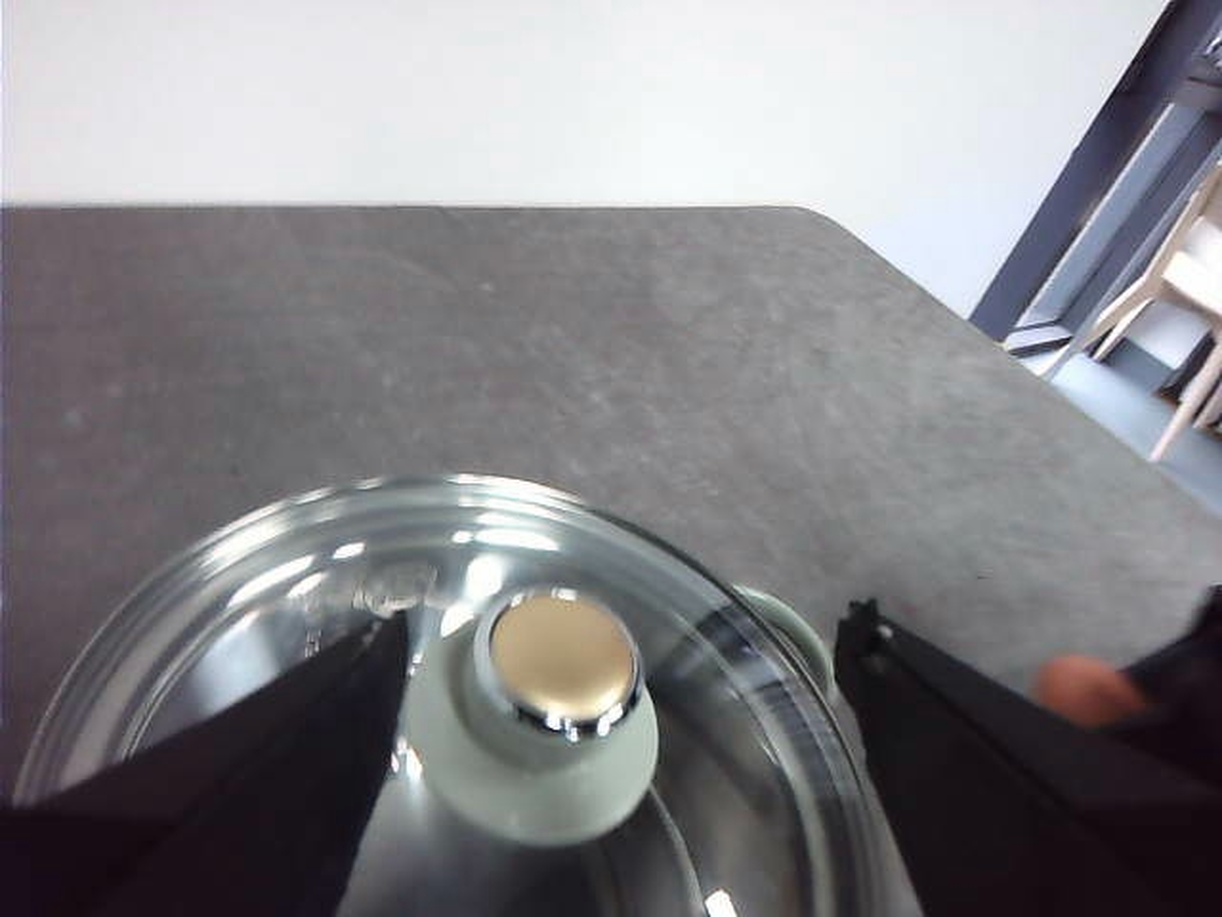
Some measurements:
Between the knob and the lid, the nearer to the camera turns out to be the knob.
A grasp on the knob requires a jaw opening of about 4.0 centimetres.
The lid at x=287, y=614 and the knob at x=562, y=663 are 12.5 centimetres apart.
